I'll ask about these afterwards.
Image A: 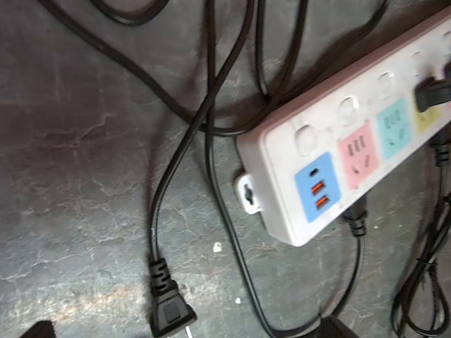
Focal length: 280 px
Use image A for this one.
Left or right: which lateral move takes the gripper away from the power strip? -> left
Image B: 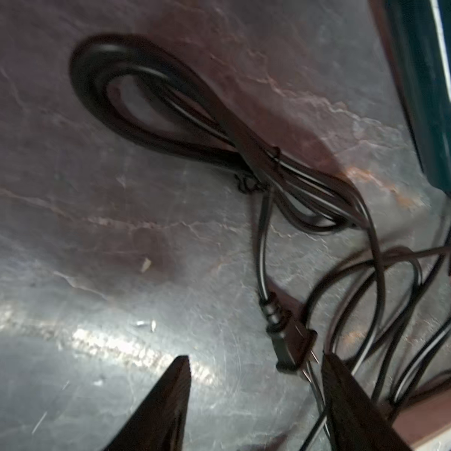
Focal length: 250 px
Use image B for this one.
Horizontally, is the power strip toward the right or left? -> right
